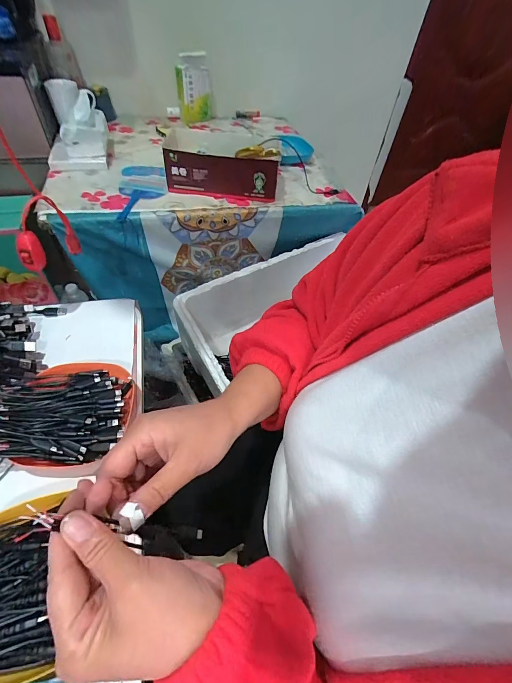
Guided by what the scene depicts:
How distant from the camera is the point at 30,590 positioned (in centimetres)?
27.3

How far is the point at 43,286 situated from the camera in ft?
2.777

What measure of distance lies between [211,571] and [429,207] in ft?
0.946

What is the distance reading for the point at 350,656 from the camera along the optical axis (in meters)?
0.192

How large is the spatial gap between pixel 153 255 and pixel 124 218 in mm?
105

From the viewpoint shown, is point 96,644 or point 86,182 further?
point 86,182

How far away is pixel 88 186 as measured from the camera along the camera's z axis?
744mm

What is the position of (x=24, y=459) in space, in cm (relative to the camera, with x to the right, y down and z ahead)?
(-25.0, 12.7, 35.1)

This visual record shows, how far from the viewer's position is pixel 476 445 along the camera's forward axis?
0.175 m

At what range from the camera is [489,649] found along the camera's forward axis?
0.146 metres

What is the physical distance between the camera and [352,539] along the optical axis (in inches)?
8.45

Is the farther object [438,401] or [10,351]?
[10,351]

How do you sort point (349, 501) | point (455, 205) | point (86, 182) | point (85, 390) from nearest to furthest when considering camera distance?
point (455, 205) < point (349, 501) < point (85, 390) < point (86, 182)

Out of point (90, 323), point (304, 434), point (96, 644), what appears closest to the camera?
point (96, 644)

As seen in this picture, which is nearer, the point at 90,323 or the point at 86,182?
the point at 90,323

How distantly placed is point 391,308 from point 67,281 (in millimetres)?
962

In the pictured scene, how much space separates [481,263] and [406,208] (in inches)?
3.70

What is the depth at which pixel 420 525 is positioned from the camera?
184 millimetres

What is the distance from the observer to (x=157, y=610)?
17.8 centimetres

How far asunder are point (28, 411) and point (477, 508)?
424 mm

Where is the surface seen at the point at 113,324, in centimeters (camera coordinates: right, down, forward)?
(-22.8, -2.6, 51.8)

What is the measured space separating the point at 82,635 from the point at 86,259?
703 mm

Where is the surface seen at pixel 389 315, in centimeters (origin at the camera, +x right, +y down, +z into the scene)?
(9.6, -1.9, 23.2)
